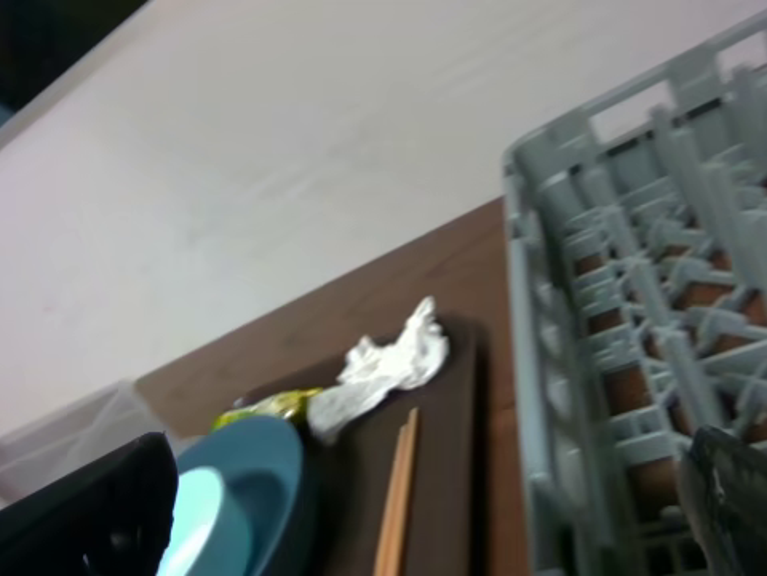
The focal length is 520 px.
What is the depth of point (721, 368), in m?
0.26
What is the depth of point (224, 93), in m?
0.58
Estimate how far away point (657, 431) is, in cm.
26.0
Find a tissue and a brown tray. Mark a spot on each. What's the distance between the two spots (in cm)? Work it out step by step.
Tissue: at (401, 365), depth ≈ 40.2 cm
Brown tray: at (352, 464), depth ≈ 37.6 cm
Difference in the image plane ≈ 7.7 cm
Depth difference = 40.2 − 37.6 = 2.6 cm
Straight-line distance = √(difference in the image plane² + depth difference²) = √(7.7² + 2.6²) = 8.1 cm
